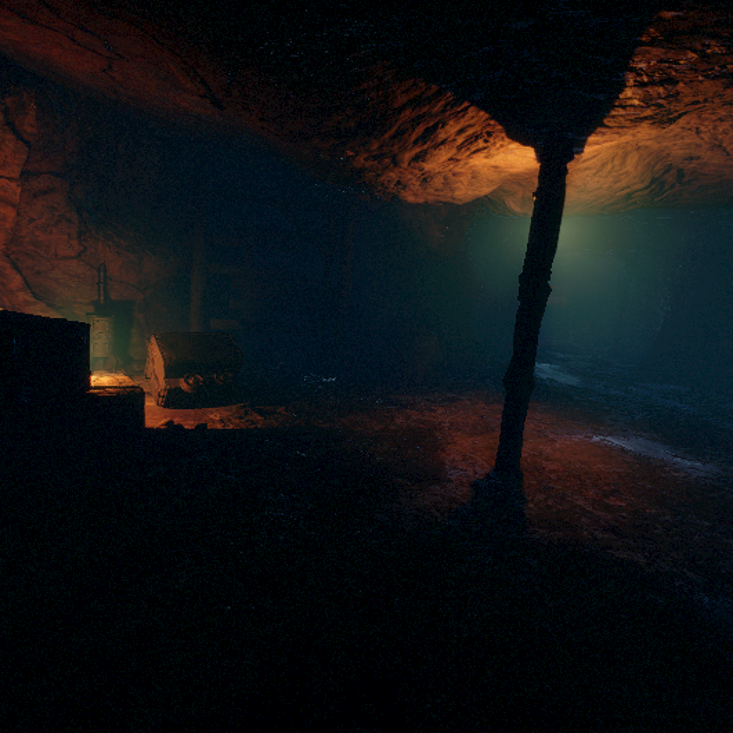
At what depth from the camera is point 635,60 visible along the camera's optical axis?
3786 millimetres

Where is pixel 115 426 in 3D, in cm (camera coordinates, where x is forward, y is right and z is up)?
(607, -338, -80)

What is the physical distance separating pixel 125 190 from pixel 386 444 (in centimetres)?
826

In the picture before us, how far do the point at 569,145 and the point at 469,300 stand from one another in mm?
8900

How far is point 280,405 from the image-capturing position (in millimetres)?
8579

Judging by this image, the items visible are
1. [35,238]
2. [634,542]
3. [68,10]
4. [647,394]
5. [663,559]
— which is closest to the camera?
[68,10]

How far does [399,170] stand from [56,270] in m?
7.57

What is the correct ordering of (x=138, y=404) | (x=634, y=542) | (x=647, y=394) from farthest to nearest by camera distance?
1. (x=647, y=394)
2. (x=138, y=404)
3. (x=634, y=542)

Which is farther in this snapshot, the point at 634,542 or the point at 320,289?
the point at 320,289

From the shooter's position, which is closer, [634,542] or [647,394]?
[634,542]

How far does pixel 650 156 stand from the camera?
774 centimetres

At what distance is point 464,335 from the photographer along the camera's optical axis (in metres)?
14.6

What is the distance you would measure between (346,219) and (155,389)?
581cm

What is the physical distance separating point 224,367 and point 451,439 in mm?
4485

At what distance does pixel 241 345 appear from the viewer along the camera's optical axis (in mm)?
12750

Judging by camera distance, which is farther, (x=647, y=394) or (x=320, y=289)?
(x=647, y=394)

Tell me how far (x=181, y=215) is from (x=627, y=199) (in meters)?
10.2

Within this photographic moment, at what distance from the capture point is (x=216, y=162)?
33.1 ft

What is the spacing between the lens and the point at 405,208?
11266 millimetres

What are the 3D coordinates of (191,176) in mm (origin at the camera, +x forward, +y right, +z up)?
(10213, -4084, 4452)

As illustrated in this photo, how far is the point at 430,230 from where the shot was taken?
457 inches

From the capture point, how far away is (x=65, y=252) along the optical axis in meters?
9.29

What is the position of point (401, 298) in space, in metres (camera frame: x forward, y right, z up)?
(13.21, 1.06, 2.08)
